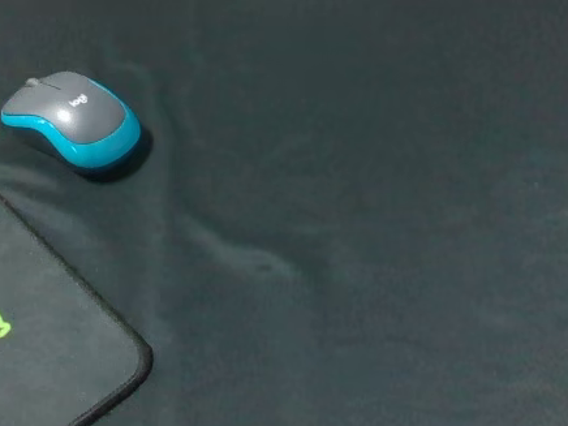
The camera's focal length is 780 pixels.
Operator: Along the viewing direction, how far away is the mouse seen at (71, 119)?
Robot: The range from the camera to the mouse seen at (71, 119) is 46.4 cm.
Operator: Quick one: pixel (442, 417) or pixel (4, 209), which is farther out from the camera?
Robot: Between pixel (4, 209) and pixel (442, 417), the object deeper in the scene is pixel (4, 209).
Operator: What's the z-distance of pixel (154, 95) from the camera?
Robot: Relative to the camera, pixel (154, 95) sits at a depth of 53.9 cm.
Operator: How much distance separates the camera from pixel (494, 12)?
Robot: The camera sees pixel (494, 12) at a depth of 59.8 cm.
